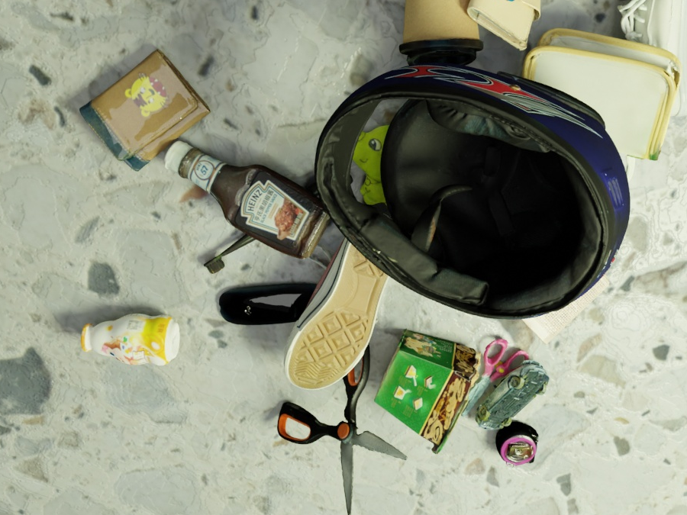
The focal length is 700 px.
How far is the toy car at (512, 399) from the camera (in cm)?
94.3
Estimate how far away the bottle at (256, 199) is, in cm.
80.9
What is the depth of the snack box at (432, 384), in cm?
89.8
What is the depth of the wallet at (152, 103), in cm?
79.2
